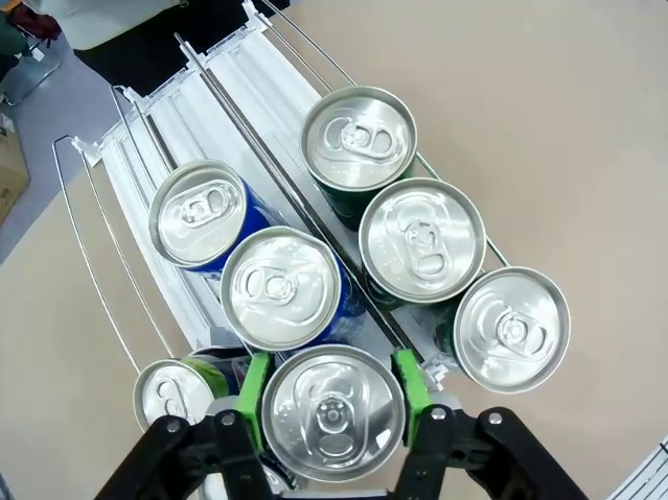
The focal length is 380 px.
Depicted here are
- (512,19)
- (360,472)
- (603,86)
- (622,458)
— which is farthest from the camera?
(512,19)

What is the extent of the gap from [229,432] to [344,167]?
0.11m

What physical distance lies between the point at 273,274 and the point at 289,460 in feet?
0.24

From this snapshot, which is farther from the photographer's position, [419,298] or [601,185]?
[601,185]

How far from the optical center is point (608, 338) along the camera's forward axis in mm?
255

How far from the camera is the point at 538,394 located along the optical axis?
0.26 m

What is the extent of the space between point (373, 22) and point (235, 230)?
11.41 inches

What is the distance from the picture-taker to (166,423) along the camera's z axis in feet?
0.32

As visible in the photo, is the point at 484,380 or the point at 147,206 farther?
the point at 147,206

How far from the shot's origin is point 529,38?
0.31 metres

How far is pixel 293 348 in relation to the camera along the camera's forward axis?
0.14 meters

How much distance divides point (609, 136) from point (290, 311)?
1.115 ft

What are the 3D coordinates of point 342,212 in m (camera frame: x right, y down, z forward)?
(0.005, -0.020, 0.204)

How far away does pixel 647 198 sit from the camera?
26.7cm

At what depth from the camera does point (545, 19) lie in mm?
308

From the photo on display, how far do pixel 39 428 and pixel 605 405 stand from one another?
59.3 cm

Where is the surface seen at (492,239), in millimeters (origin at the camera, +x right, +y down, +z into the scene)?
(127, -8, 283)

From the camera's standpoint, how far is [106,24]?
32.6cm

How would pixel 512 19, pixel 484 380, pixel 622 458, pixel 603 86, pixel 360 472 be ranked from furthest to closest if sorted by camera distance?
pixel 512 19, pixel 603 86, pixel 622 458, pixel 484 380, pixel 360 472

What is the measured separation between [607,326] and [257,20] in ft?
1.45

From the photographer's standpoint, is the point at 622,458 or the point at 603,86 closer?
the point at 622,458

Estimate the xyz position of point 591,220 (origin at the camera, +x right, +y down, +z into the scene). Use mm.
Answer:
(223, -26, 273)

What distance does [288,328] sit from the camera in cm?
14.6
